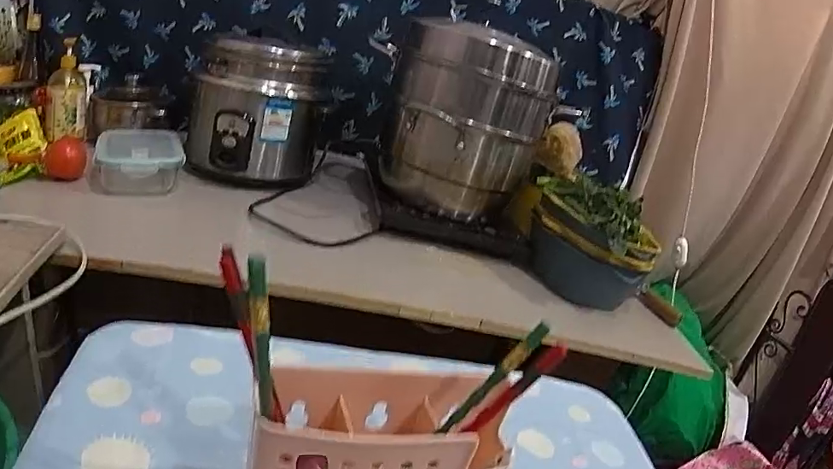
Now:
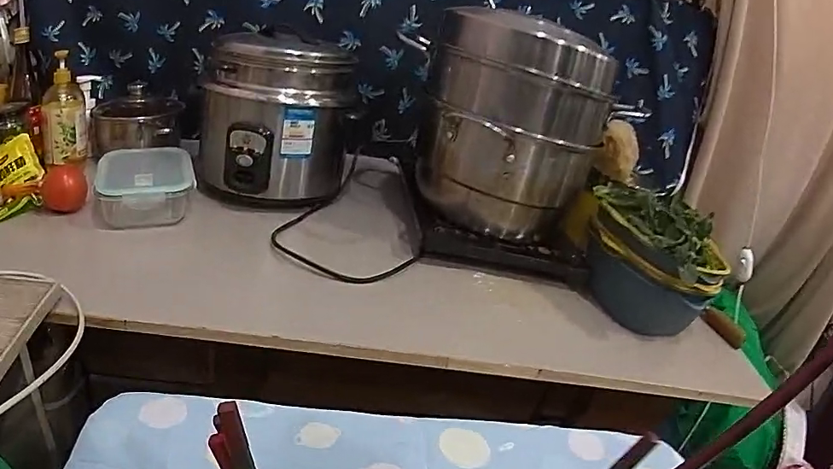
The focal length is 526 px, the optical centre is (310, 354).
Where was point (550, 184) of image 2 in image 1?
[497, 170]
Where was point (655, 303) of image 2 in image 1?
[592, 277]
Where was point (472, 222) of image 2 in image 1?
[427, 204]
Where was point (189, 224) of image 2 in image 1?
[176, 195]
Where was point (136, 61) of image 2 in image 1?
[132, 55]
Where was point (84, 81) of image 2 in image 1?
[85, 69]
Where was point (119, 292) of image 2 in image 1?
[116, 241]
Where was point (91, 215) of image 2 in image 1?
[89, 183]
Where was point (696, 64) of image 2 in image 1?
[643, 77]
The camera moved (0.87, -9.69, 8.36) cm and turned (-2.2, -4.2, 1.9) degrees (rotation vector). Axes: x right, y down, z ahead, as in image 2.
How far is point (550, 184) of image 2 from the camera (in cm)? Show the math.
In image 1: (497, 170)
Lens distortion: too large to triangulate
Estimated depth ≈ 66.0 cm
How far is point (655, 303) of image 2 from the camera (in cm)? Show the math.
In image 1: (592, 277)
Lens distortion: too large to triangulate
Estimated depth ≈ 62.4 cm
